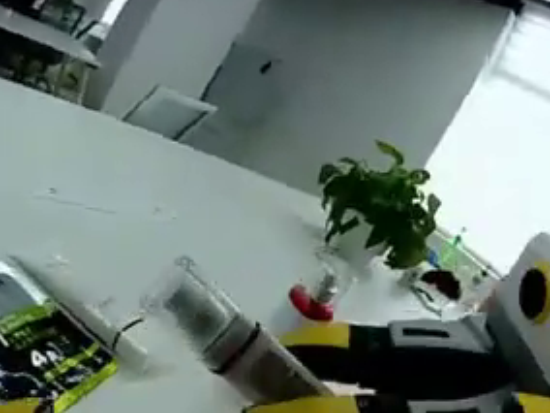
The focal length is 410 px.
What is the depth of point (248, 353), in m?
0.165
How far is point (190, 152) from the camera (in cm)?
128.4
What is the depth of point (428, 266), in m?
1.331
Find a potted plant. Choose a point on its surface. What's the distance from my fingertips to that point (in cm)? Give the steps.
Where the fingertips would meet: pixel (272, 375), depth ≈ 12.4 cm
Potted plant: pixel (384, 208), depth ≈ 104.6 cm
Ahead = object depth - fingertip depth = 104.6 - 12.4 = 92.2 cm
Right of the fingertips ≈ 27.3 cm
Down from the fingertips ≈ -7.5 cm
Straight-line distance = √(ahead² + right² + down²) = √(92.2² + 27.3² + (-7.5)²) = 96.4 cm
